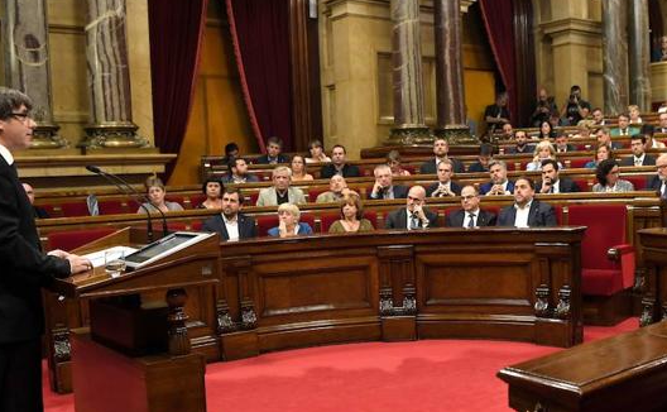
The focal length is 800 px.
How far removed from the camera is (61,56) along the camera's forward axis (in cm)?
863

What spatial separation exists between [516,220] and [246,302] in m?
2.05

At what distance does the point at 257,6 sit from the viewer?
11.6m

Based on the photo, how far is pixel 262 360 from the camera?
4812mm

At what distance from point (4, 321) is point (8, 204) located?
0.35 metres

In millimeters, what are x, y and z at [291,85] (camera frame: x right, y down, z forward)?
(-629, -1790, 11867)

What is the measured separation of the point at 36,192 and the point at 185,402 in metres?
5.40

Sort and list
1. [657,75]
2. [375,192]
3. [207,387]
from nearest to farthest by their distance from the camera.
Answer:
1. [207,387]
2. [375,192]
3. [657,75]

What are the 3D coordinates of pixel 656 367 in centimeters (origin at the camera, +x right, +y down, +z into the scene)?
(65, 32, 162)

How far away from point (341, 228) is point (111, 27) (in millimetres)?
3992

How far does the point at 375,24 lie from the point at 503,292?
279 inches

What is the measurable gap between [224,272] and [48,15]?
497 cm

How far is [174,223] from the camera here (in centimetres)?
601

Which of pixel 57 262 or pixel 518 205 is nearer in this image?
pixel 57 262

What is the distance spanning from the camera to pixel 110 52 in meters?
8.24

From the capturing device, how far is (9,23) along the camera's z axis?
25.7ft

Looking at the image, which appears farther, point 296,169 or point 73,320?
point 296,169

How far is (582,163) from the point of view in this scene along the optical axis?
902 cm

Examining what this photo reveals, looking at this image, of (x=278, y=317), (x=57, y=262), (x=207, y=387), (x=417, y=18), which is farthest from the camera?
(x=417, y=18)

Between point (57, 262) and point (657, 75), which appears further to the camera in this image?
point (657, 75)

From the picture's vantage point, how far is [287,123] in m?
11.9

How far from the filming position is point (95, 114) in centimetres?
828

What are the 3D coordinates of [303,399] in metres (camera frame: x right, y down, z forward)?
(-0.15, 0.95, 3.93)
